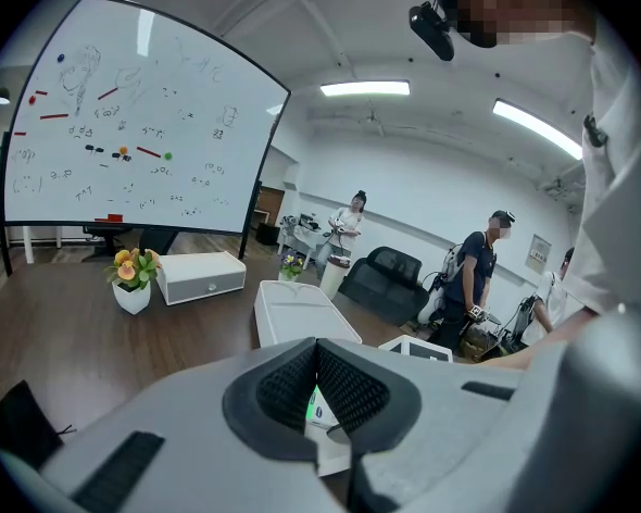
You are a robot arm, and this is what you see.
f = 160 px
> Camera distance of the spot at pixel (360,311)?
Close to 64.5 cm.
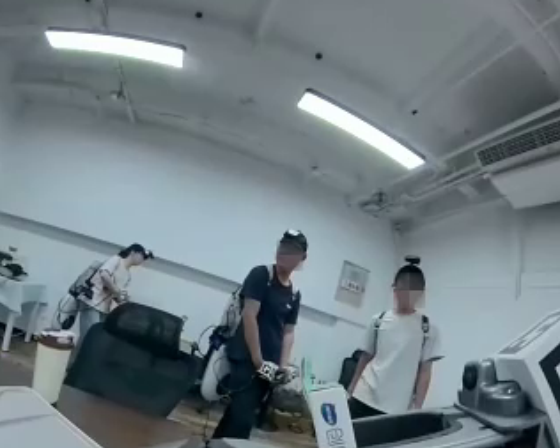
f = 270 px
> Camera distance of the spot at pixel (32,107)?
Close to 262.8 cm.
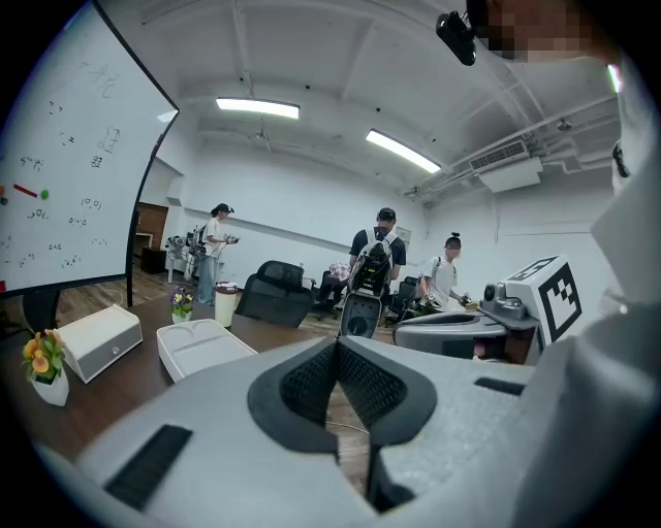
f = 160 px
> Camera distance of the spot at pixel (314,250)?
Close to 308.8 cm.
